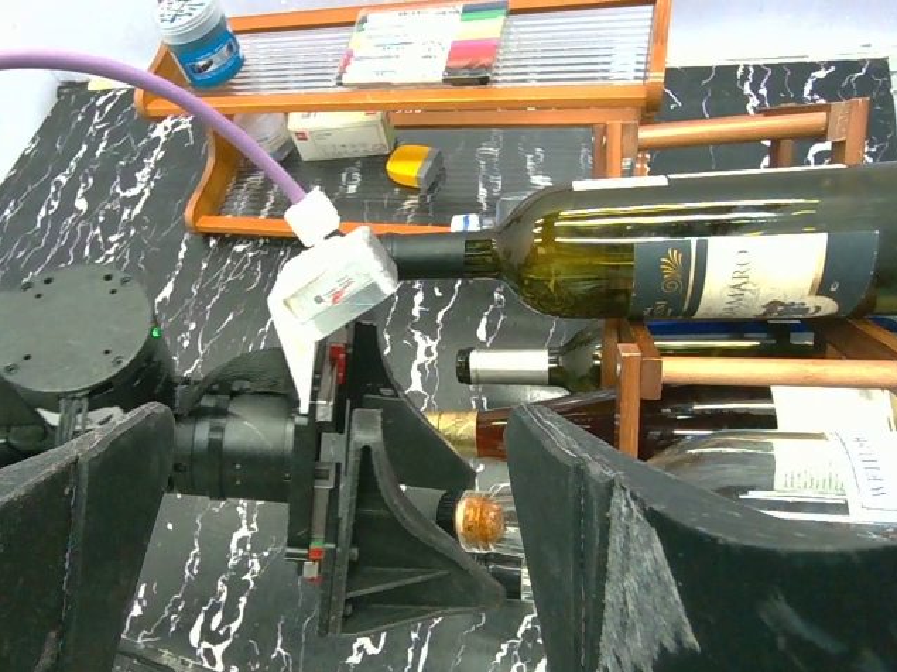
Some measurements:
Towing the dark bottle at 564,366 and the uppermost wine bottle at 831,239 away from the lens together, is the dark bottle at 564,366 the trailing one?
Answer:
No
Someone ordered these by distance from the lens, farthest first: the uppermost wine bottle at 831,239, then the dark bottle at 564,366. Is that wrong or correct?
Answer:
Wrong
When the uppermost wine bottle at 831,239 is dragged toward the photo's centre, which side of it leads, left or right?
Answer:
Left
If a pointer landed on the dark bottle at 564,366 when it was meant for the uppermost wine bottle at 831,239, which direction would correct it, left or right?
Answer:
Right
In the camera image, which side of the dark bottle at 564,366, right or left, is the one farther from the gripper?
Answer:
Right
